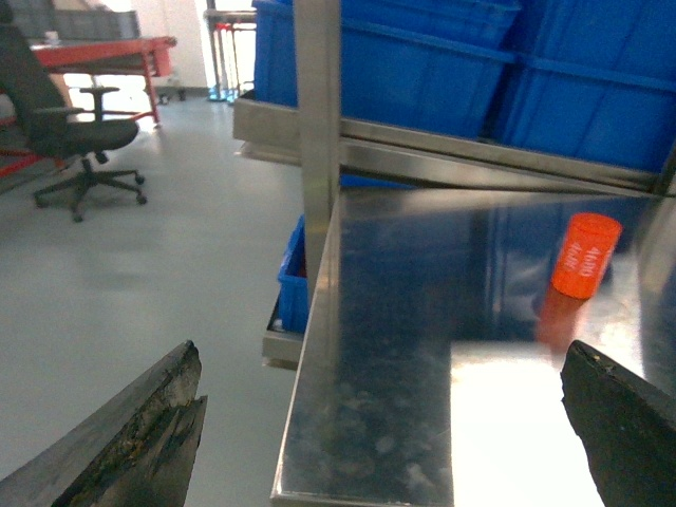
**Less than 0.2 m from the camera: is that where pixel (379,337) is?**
no

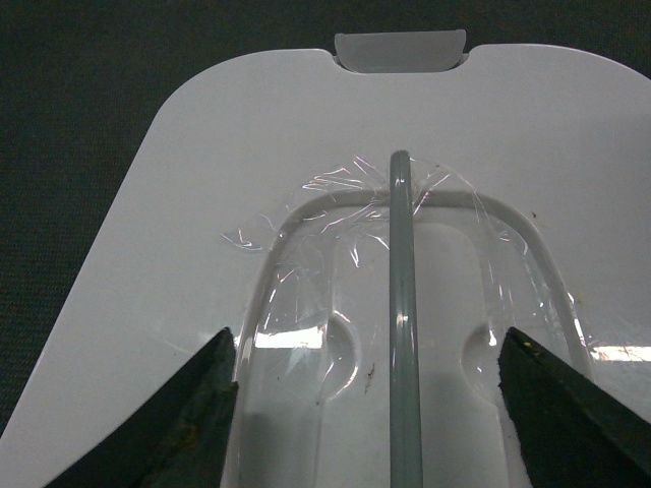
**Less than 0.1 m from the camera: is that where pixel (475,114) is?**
no

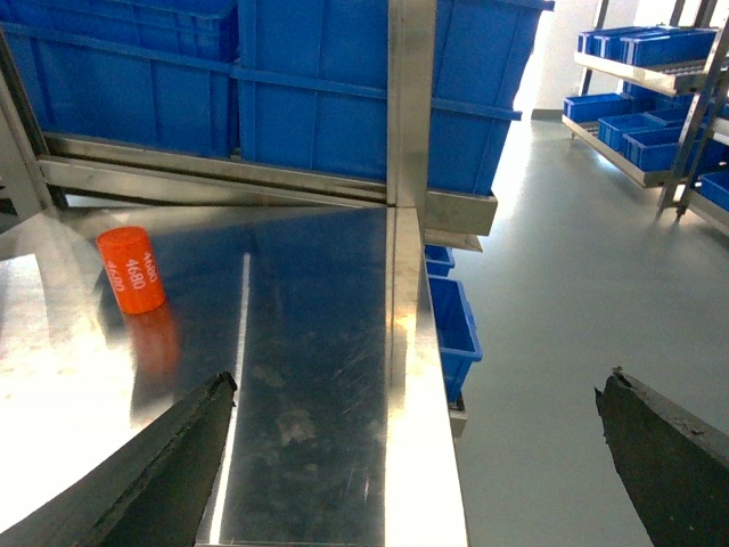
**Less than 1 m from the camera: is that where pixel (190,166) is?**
yes

